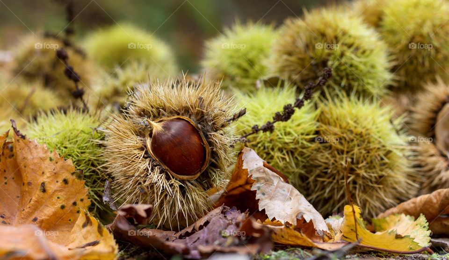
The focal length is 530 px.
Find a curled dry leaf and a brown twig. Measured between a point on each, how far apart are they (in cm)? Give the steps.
Curled dry leaf: at (274, 202), depth ~ 21.8 cm
Brown twig: at (290, 107), depth ~ 23.8 cm
Difference in the image plane ~ 4.1 cm
Depth difference = 23.8 - 21.8 = 2.0 cm
Straight-line distance = sqrt(difference in the image plane**2 + depth difference**2) = sqrt(4.1**2 + 2.0**2) = 4.6 cm
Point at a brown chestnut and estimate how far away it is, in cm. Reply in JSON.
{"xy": [178, 147], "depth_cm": 20.9}
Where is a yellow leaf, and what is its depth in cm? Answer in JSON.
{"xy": [379, 237], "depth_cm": 20.3}
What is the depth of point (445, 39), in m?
0.317
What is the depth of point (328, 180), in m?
0.259
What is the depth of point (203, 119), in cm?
21.8
